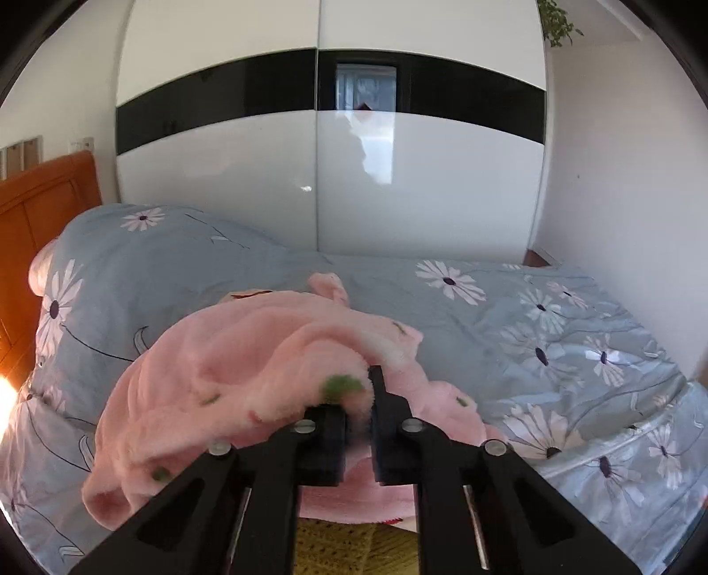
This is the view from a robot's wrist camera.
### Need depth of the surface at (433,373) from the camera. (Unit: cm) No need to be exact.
48

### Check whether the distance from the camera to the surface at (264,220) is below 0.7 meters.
no

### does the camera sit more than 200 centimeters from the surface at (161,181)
no

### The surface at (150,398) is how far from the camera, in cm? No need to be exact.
13

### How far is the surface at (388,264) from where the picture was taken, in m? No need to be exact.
0.88

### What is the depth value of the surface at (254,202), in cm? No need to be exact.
104

